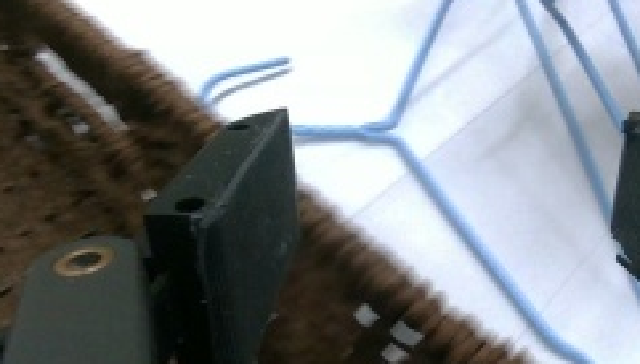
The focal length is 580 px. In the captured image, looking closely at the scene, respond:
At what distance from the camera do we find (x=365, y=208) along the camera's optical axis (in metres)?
0.273

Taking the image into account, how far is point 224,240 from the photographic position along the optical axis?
8.1 centimetres

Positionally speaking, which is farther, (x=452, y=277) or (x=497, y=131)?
(x=497, y=131)

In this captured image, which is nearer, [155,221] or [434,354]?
[155,221]

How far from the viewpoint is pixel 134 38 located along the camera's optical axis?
0.351 m

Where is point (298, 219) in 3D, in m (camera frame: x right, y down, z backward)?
(-0.004, 0.008, -0.126)

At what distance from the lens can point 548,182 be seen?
0.279 m

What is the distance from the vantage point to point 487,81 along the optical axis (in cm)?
32.7

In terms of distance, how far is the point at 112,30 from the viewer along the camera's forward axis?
356 millimetres

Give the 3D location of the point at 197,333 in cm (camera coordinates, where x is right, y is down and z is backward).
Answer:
(-1.7, 2.1, -8.3)

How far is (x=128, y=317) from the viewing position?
0.226ft

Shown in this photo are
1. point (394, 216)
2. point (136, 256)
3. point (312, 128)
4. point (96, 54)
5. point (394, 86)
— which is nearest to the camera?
point (136, 256)

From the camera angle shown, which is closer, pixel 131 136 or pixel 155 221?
pixel 155 221

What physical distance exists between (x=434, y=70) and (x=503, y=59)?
4.5 cm

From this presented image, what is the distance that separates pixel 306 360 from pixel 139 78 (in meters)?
0.092

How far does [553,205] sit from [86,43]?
0.208m

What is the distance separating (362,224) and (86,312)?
0.202 meters

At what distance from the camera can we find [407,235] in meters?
0.263

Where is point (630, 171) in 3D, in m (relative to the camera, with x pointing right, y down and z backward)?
(0.057, -0.002, -0.098)

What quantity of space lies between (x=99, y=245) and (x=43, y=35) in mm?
141

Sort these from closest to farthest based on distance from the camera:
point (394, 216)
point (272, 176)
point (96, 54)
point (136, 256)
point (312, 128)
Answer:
point (136, 256) → point (272, 176) → point (96, 54) → point (394, 216) → point (312, 128)

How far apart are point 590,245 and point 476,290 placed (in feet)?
0.206

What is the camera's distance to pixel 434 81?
32.8cm
